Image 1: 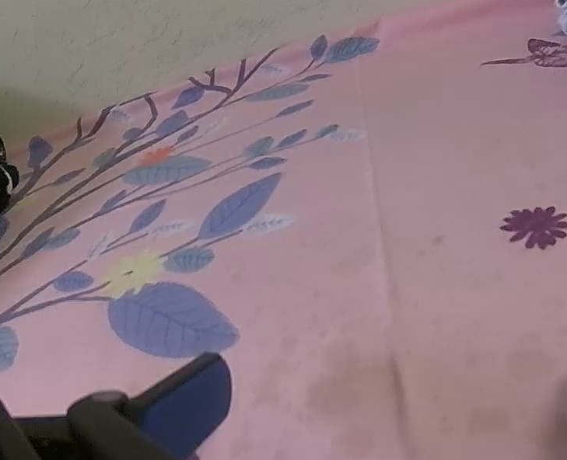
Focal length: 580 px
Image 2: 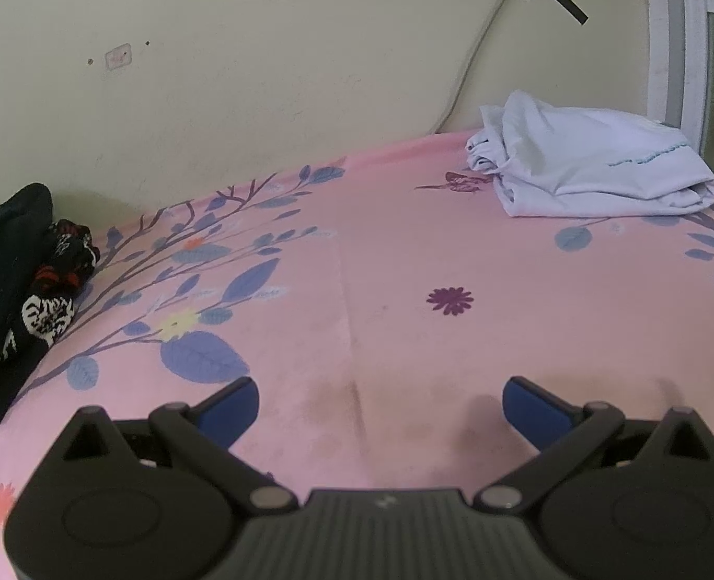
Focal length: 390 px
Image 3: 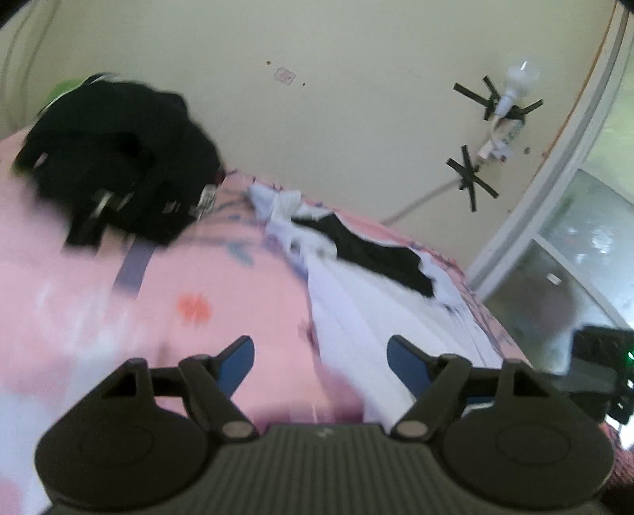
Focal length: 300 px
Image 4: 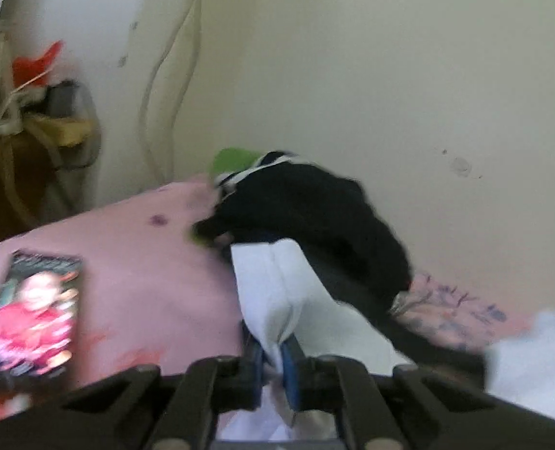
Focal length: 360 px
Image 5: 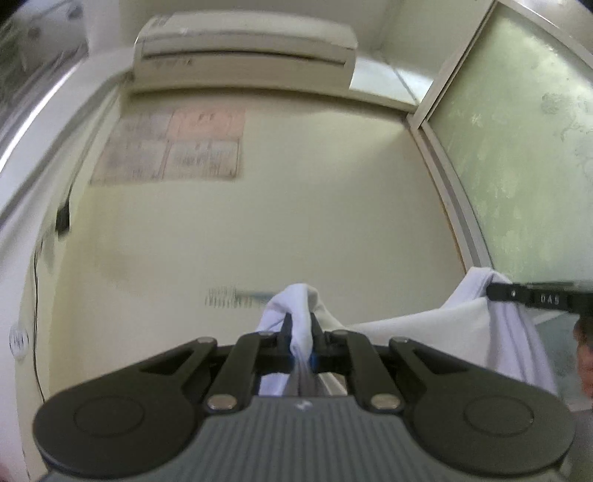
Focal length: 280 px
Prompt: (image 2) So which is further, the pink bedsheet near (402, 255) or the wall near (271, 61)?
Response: Comparing the pink bedsheet near (402, 255) with the wall near (271, 61), the object at greater depth is the wall.

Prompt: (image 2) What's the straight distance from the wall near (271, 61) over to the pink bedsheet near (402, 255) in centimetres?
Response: The estimated distance from the pink bedsheet near (402, 255) to the wall near (271, 61) is 29.7 cm.

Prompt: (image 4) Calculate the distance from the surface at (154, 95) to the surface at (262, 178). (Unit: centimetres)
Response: Measured in 3D, the distance from the surface at (154, 95) to the surface at (262, 178) is 35.6 cm.

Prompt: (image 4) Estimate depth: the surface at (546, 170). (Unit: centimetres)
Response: The surface at (546, 170) sits 51.5 cm from the camera.

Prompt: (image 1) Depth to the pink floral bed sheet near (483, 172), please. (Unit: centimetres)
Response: The distance between the lens and the pink floral bed sheet near (483, 172) is 24.8 cm.

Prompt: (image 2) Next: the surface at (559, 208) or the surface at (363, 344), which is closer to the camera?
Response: The surface at (559, 208) and the surface at (363, 344) differ in depth, and the closer of them is the surface at (363, 344).

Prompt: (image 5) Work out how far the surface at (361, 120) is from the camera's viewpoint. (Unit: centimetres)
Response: In camera coordinates, the surface at (361, 120) has a depth of 114.7 cm.

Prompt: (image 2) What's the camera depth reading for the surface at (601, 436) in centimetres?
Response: The camera sees the surface at (601, 436) at a depth of 7.2 cm.

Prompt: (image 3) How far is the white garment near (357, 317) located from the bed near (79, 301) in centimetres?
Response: The Euclidean distance from the white garment near (357, 317) to the bed near (79, 301) measures 28.1 cm.

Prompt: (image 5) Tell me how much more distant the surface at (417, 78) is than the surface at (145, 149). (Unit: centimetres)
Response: Along the optical axis, the surface at (417, 78) is offset behind the surface at (145, 149) by 47.8 cm.

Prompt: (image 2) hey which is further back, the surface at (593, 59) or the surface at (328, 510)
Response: For the surface at (593, 59) versus the surface at (328, 510), the deeper object is the surface at (593, 59).

